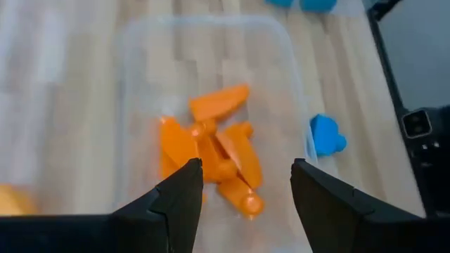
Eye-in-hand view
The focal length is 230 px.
The orange wedge block at (233,140) stays put; if you carried the blue block at (330,141) there, would you move it right or left across the image?
=> left
Does pushing the gripper 10 cm ahead make its fingertips undershoot the blue block at (330,141)? Answer yes or no.
=> yes
